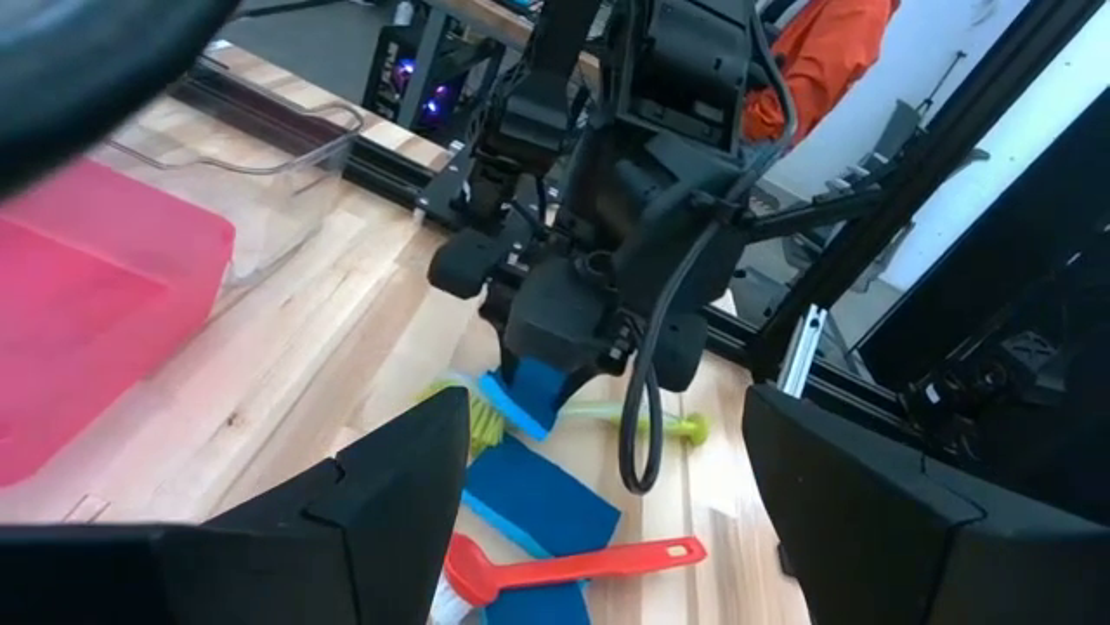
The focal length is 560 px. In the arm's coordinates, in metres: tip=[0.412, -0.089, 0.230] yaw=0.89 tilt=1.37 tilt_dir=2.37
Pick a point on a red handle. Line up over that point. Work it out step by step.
Red handle: pixel (652, 556)
Going straight down, the gripper lands: below the picture
Error right in the picture ≈ 0.143 m
Error up in the picture ≈ 0.141 m
Picture right, in the arm's axes = (cos(yaw), sin(yaw)) = (cos(0.89), sin(0.89)) = (0.629, 0.777)
Picture up, in the arm's axes = (-sin(yaw), cos(yaw)) = (-0.777, 0.629)
Move = error right × picture right + error up × picture up = 0.143 × (0.629, 0.777) + 0.141 × (-0.777, 0.629) = (-0.020, 0.200) m
Goal = tip + move = (0.412, -0.089) + (-0.020, 0.200) = (0.392, 0.111) m
Distance to move = √((-0.020)² + 0.200²) = 0.201 m
Lined up before moving (within 0.02 m)? 0.201 ≥ 0.02, so no
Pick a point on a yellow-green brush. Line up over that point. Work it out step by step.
Yellow-green brush: pixel (687, 427)
Going straight down, the gripper lands: below the picture
Error right in the picture ≈ 0.201 m
Error up in the picture ≈ 0.285 m
Picture right, in the arm's axes = (cos(yaw), sin(yaw)) = (cos(0.89), sin(0.89)) = (0.629, 0.777)
Picture up, in the arm's axes = (-sin(yaw), cos(yaw)) = (-0.777, 0.629)
Move = error right × picture right + error up × picture up = 0.201 × (0.629, 0.777) + 0.285 × (-0.777, 0.629) = (-0.095, 0.335) m
Goal = tip + move = (0.412, -0.089) + (-0.095, 0.335) = (0.317, 0.246) m
Distance to move = √((-0.095)² + 0.335²) = 0.348 m
Lined up before moving (within 0.02 m)? 0.348 ≥ 0.02, so no
